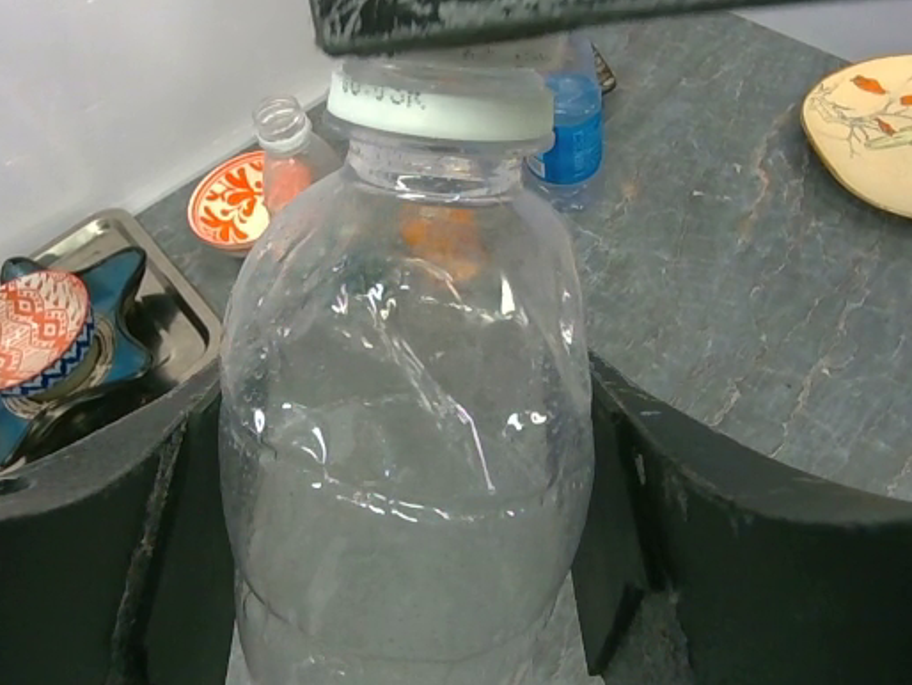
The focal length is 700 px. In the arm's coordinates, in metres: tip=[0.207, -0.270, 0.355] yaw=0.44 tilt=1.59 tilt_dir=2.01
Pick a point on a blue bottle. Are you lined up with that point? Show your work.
Blue bottle: at (565, 173)
Where the gripper would land if lowered straight down: (515, 674)
Offset right in the image ≈ 0.076 m
Offset up in the image ≈ 0.345 m
Image right, in the arm's axes = (cos(yaw), sin(yaw)) = (cos(0.44), sin(0.44)) = (0.905, 0.426)
Image up, in the arm's axes = (-sin(yaw), cos(yaw)) = (-0.426, 0.905)
Move = offset right × image right + offset up × image up = 0.076 × (0.905, 0.426) + 0.345 × (-0.426, 0.905) = (-0.078, 0.345) m
Target = tip + move = (0.207, -0.270) + (-0.078, 0.345) = (0.129, 0.075) m
Length of the move = √((-0.078)² + 0.345²) = 0.354 m
Lined up (within 0.02 m)? 0.354 ≥ 0.02, so no
